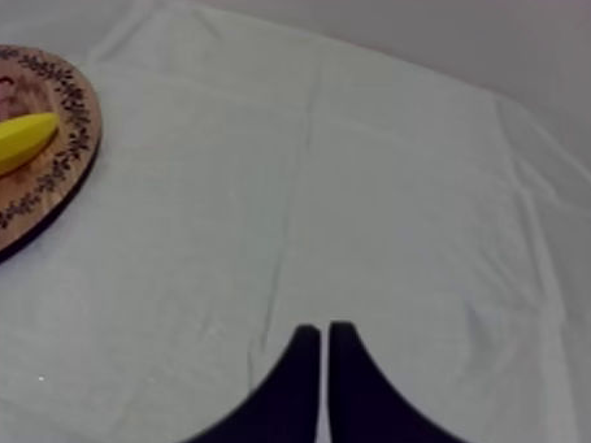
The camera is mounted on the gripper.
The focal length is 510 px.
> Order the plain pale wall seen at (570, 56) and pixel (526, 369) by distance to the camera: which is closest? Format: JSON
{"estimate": "pixel (526, 369)"}
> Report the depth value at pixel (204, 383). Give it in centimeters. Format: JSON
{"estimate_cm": 27.1}
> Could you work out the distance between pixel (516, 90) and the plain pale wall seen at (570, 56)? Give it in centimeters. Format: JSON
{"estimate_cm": 8.8}
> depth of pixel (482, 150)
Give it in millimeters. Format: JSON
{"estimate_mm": 505}
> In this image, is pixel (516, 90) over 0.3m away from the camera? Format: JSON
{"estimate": true}
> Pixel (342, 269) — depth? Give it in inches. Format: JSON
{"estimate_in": 13.8}
